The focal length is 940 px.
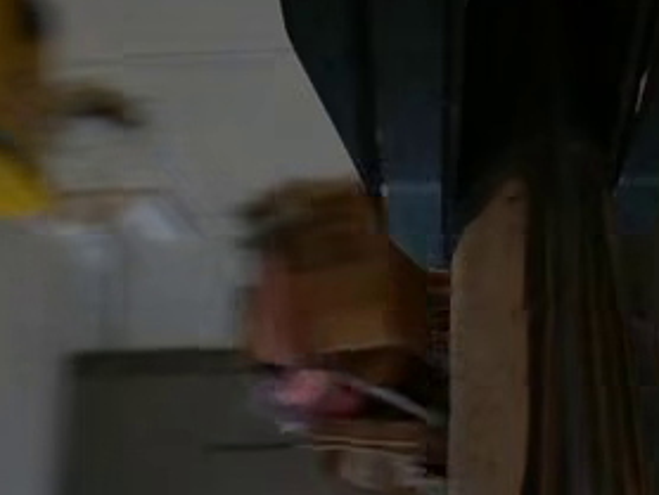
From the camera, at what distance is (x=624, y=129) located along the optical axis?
0.081m

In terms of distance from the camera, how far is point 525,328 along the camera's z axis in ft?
0.236

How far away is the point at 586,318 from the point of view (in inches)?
2.80

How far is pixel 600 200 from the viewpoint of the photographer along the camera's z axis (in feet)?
0.252

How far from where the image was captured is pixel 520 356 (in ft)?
0.234
